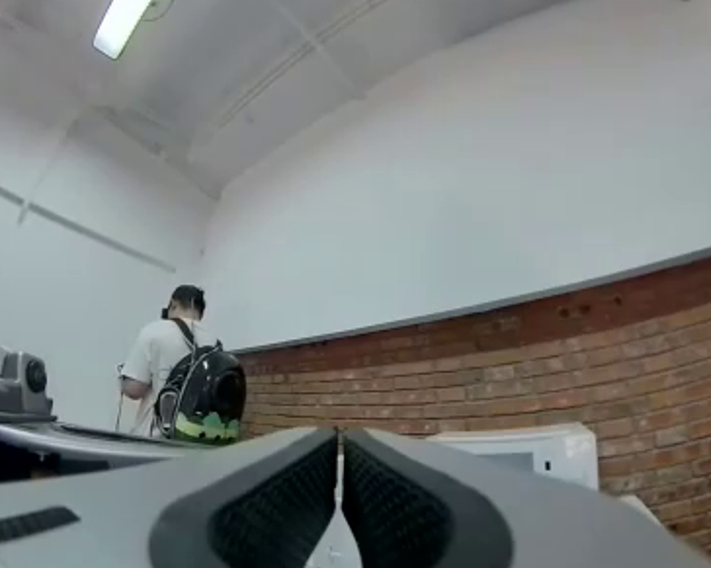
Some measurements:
Question: Which of these two is further from the camera: the spot at pixel (262, 164), the spot at pixel (364, 282)?
Answer: the spot at pixel (262, 164)

Question: Depth check: which is nearer the camera, the spot at pixel (239, 100) or the spot at pixel (270, 451)?
Answer: the spot at pixel (270, 451)

Question: Find the depth of the spot at pixel (545, 59). (Unit: cm) Write numbers in words.
Answer: one hundred thirteen centimetres

Question: What distance is the spot at pixel (391, 364) from the camera at (cm)? Write numbers in words.
Answer: one hundred twenty-nine centimetres

Question: Tell me the distance from the viewpoint to the spot at pixel (65, 348). (Unit: cm) Write numbers in words.
Answer: one hundred fifty centimetres

